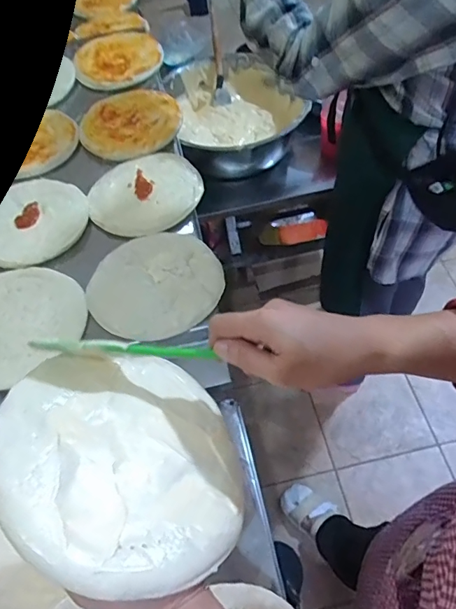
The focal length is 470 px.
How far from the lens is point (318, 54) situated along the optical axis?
2.152 ft

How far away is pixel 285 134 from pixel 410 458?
93.8 centimetres

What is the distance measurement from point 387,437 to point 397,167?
864 millimetres

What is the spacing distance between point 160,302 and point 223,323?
0.33 meters

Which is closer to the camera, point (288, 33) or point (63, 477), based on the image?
point (63, 477)

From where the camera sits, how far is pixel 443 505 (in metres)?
0.52

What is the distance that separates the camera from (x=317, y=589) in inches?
44.04

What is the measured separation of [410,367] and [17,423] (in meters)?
0.28

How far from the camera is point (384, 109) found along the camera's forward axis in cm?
70.4

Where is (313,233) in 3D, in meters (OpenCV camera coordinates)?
(0.335, -0.278, 1.832)

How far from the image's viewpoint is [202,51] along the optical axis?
1.32 m

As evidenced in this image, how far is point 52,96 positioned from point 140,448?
96.0 cm

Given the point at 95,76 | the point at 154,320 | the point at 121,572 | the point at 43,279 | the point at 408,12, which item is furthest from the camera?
the point at 95,76

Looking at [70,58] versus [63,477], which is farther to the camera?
[70,58]

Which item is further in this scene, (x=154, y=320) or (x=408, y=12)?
(x=154, y=320)

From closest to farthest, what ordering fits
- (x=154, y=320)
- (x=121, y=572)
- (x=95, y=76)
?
1. (x=121, y=572)
2. (x=154, y=320)
3. (x=95, y=76)

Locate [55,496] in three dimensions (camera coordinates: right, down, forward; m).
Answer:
(-0.114, 0.127, 0.309)

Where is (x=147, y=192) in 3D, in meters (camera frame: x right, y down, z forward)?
(-0.140, -0.196, 0.818)

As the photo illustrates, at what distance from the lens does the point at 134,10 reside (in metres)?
1.40

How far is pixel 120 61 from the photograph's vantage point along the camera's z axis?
42.39 inches

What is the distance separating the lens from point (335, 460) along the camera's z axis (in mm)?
1304

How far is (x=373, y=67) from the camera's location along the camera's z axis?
617mm

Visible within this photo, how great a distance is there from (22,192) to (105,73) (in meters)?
0.40
